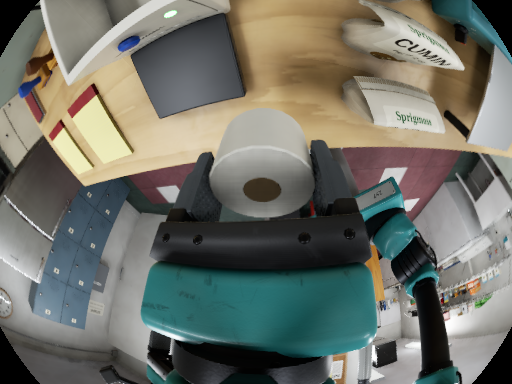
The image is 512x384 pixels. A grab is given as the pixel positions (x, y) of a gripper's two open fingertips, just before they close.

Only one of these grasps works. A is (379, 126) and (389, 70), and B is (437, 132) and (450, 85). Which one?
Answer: A

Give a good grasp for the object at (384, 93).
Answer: [[408, 133], [415, 73]]

